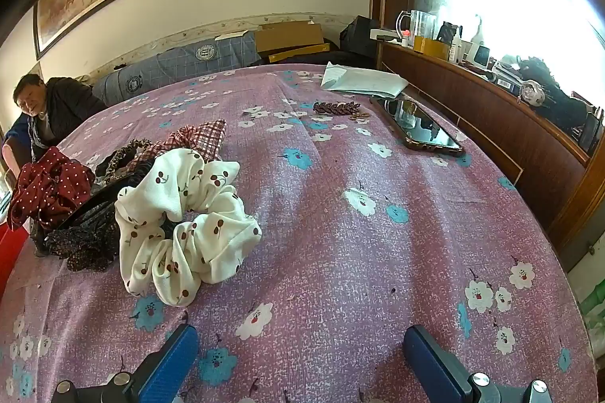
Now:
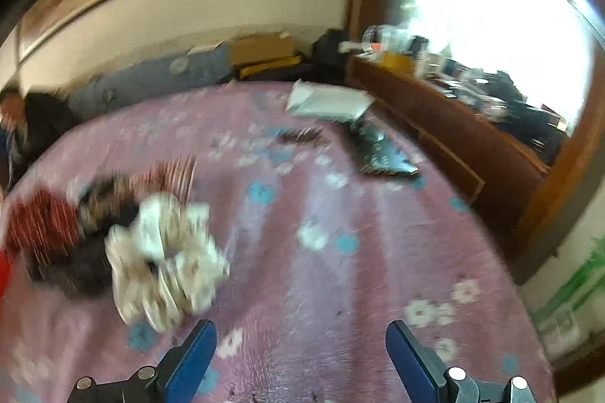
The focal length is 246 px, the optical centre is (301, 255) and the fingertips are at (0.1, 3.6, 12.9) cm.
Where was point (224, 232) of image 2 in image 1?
[255, 197]
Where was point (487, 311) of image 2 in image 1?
[544, 299]
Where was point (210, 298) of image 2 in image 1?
[235, 264]
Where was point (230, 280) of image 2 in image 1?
[261, 247]
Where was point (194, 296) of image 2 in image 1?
[216, 263]
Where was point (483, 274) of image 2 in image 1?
[538, 258]
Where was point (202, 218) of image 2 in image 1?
[230, 175]
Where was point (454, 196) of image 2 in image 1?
[501, 175]
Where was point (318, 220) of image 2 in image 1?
[363, 187]
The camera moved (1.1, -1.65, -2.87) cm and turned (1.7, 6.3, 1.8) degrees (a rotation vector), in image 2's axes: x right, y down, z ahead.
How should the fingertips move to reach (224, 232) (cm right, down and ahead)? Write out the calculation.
Match in image 1: (255, 197)
Lens distortion: small
With the camera's turn undone = (255, 197) rotated by (-1.7, -6.3, -1.8) degrees = (225, 205)
Shift in y = 205 − 232 = -27 px
Pixels from centre = 205 − 255 = -50 px
Depth = (focal length × move down − pixels from centre × move ahead) ÷ shift = (246 × (-1.65) − (-50) × (-2.87)) ÷ (-27) = (-405.9 − 143.5) ÷ (-27) = -549.4 ÷ (-27) = 20.3 cm
Right of the camera ≈ -6.7 cm
Down from the camera ≈ -1.9 cm
From the fingertips = (right, down, depth) − fingertips = (-6.7, -1.9, 20.3) − (0.1, 3.6, 12.9) = (-6.8, -5.5, 7.4) cm
If I closed now, would that point be between the fingertips? no
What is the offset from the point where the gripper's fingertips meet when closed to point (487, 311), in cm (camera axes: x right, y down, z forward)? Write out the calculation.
Match in image 1: (544, 299)
Lens distortion: too large to triangulate
Depth by eye ≈ 15.8 cm
Right of the camera ≈ 15.5 cm
Down from the camera ≈ 4.7 cm
From the fingertips = (right, down, depth) − fingertips = (15.5, 4.7, 15.8) − (0.1, 3.6, 12.9) = (15.4, 1.1, 2.9) cm
If I closed now, would that point be between the fingertips? no
